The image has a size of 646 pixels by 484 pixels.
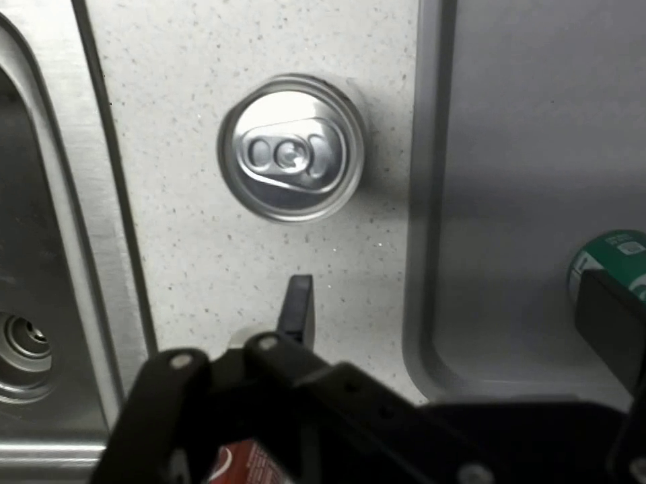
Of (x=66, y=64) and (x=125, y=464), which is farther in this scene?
(x=66, y=64)

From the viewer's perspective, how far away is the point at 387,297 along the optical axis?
30.8 centimetres

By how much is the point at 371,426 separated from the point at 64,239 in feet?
0.973

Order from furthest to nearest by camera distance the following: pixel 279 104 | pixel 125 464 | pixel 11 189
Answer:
pixel 11 189, pixel 279 104, pixel 125 464

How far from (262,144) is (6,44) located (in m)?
0.200

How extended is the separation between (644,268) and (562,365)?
10.8 centimetres

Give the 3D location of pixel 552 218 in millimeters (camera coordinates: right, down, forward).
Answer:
(133, -13, 277)

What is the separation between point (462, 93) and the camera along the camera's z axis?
0.853ft

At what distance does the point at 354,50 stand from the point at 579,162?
139 mm

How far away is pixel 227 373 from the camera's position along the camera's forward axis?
11.3 centimetres

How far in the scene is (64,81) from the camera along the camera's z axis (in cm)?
28.3

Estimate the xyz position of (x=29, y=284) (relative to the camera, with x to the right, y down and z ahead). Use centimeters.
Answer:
(-27.8, 4.1, 48.8)

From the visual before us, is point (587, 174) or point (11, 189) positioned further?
point (11, 189)

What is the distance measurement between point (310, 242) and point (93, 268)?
14.0cm

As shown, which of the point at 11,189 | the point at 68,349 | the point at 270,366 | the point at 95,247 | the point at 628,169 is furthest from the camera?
the point at 68,349

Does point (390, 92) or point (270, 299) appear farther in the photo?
point (270, 299)

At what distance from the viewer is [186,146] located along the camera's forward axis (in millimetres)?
290

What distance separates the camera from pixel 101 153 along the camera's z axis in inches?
11.60

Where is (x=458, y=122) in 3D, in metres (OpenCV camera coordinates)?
(0.075, -0.066, 0.265)

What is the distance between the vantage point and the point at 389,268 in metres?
0.301

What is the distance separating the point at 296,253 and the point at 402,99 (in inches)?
4.37

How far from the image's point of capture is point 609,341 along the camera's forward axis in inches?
5.39

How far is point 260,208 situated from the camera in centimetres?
19.0
